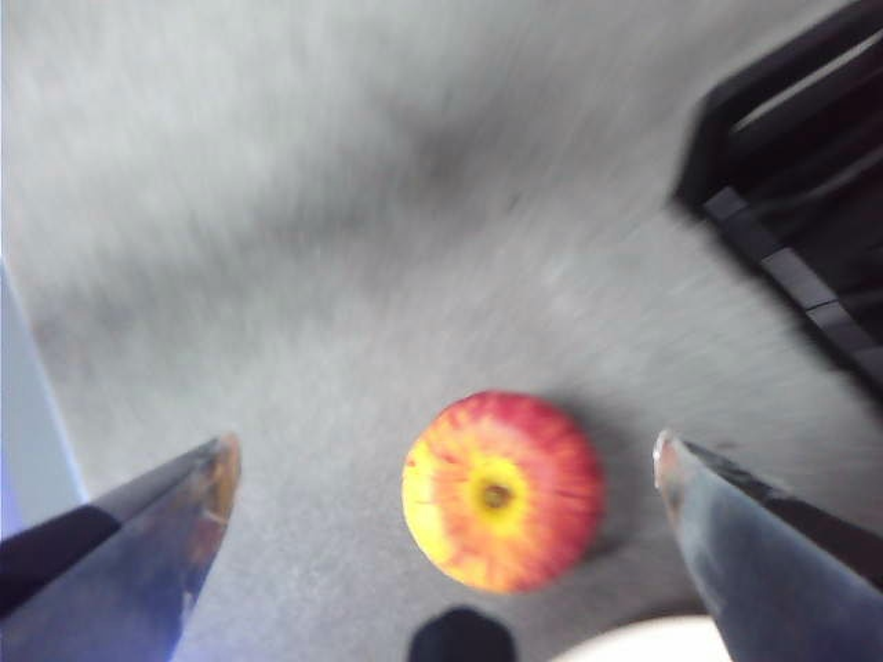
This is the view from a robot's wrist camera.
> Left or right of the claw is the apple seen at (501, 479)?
right
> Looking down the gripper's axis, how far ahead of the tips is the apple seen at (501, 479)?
about 2.1 inches
